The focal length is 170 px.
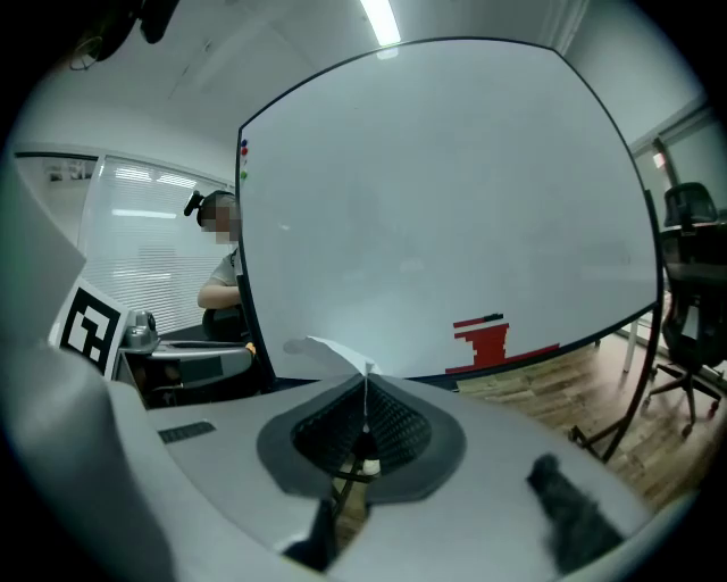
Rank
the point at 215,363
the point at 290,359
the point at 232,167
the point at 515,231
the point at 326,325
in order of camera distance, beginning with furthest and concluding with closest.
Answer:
the point at 232,167 → the point at 290,359 → the point at 326,325 → the point at 515,231 → the point at 215,363

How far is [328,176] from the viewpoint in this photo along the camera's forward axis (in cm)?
32.3

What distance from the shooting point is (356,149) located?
11.76 inches

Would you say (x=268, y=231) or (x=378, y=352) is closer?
(x=378, y=352)

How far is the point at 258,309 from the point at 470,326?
50.6 centimetres

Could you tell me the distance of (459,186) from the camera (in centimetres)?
25.4

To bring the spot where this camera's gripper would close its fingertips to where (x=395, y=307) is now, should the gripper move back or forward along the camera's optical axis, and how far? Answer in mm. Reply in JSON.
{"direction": "forward", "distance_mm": 207}

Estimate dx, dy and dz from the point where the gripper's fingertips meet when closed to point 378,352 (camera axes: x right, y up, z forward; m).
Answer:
(0.031, -0.074, 0.228)

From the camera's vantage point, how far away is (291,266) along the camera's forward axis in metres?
0.372

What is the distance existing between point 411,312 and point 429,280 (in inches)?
2.61

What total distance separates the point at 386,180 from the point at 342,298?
246mm

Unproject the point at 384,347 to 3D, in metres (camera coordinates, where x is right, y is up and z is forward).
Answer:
(0.034, -0.114, 0.329)

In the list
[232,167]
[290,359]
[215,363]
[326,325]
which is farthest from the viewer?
[232,167]

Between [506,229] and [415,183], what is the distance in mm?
180

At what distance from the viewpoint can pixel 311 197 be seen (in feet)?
1.114

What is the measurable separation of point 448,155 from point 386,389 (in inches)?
14.49

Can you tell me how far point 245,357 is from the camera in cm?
15.4

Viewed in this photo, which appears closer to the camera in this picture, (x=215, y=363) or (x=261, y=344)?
(x=215, y=363)

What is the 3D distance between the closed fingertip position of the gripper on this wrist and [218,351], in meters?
0.141

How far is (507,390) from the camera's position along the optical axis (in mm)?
399

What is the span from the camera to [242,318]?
0.692 m

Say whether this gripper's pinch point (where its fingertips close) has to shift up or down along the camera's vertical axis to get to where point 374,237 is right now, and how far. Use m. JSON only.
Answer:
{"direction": "up", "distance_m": 0.152}

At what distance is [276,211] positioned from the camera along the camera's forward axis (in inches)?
14.62

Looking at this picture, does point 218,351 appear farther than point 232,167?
No

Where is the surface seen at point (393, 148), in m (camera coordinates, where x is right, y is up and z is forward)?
(0.052, 0.277, 0.277)

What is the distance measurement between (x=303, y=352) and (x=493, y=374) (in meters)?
0.419

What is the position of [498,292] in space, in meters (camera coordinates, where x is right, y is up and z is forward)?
(0.229, -0.005, 0.257)
